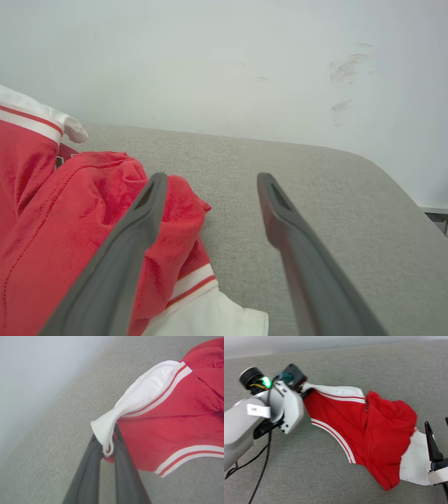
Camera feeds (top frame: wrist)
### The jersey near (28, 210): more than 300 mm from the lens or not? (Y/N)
N.

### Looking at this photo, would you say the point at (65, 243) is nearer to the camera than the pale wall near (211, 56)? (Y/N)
Y.

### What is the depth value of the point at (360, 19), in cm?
48.2 cm.

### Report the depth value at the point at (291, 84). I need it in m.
0.558 m.

